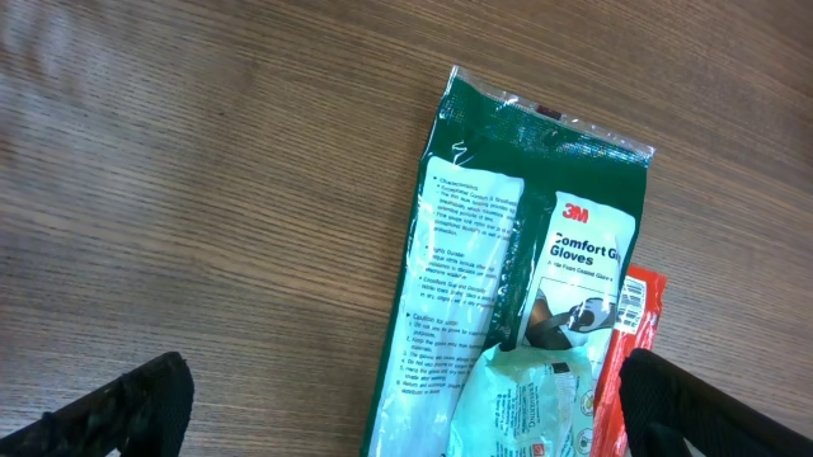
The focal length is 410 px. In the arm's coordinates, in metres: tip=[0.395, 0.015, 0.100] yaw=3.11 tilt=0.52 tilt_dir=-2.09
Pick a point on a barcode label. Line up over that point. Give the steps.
Barcode label: pixel (633, 290)
Spot straight below the gripper: (348, 298)
Offset right in the picture ≈ 0.163 m
Offset up in the picture ≈ 0.000 m
Picture right, in the arm's axes = (cos(yaw), sin(yaw)) = (cos(3.11), sin(3.11)) = (-1.000, 0.032)
Picture up, in the arm's axes = (-sin(yaw), cos(yaw)) = (-0.032, -1.000)
Move = offset right × picture right + offset up × picture up = 0.163 × (-1.000, 0.032) + 0.000 × (-0.032, -1.000) = (-0.163, 0.005) m
New position = tip + move = (0.395, 0.015) + (-0.163, 0.005) = (0.232, 0.020) m
Length of the move = √((-0.163)² + 0.005²) = 0.163 m
Lined up already (within 0.02 m)? 0.163 ≥ 0.02, so no
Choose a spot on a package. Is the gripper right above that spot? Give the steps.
Package: pixel (531, 188)
Spot straight below the gripper: (348, 298)
Offset right in the picture ≈ 0.091 m
Offset up in the picture ≈ 0.056 m
Picture right, in the arm's axes = (cos(yaw), sin(yaw)) = (cos(3.11), sin(3.11)) = (-1.000, 0.032)
Picture up, in the arm's axes = (-sin(yaw), cos(yaw)) = (-0.032, -1.000)
Move = offset right × picture right + offset up × picture up = 0.091 × (-1.000, 0.032) + 0.056 × (-0.032, -1.000) = (-0.093, -0.053) m
New position = tip + move = (0.395, 0.015) + (-0.093, -0.053) = (0.302, -0.038) m
Length of the move = √((-0.093)² + (-0.053)²) = 0.107 m
Lined up (within 0.02 m)? 0.107 ≥ 0.02, so no
